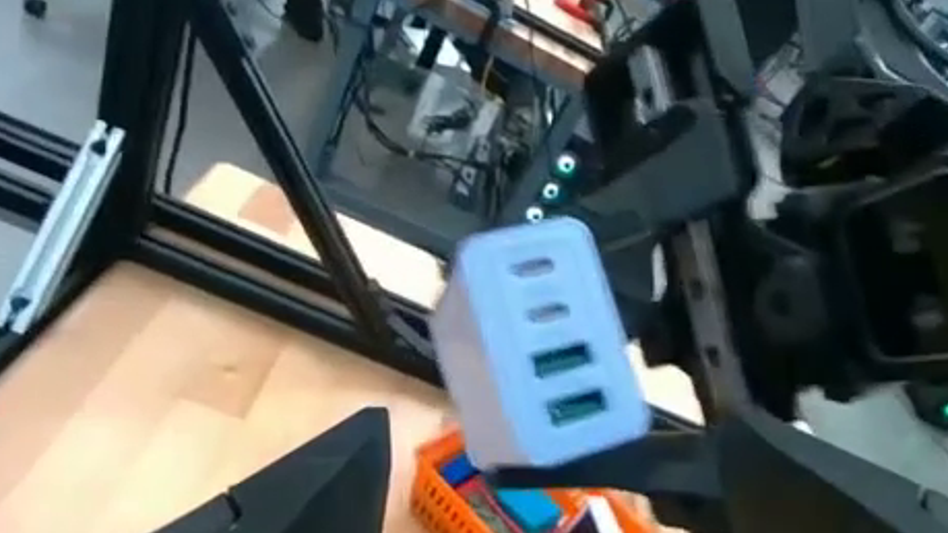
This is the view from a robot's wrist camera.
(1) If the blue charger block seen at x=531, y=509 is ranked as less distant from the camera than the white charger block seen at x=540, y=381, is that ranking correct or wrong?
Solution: wrong
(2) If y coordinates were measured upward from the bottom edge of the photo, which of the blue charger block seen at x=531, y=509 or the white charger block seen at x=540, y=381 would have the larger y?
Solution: the white charger block
